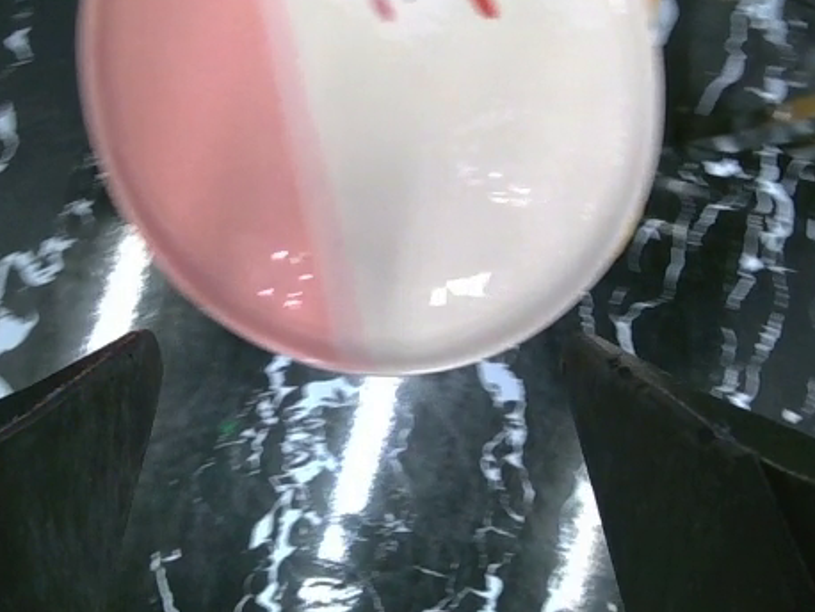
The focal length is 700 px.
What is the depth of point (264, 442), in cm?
30.6
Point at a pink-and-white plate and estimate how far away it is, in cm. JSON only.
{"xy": [371, 84], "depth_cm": 25.5}
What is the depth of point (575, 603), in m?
0.335
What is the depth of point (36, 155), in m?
0.285
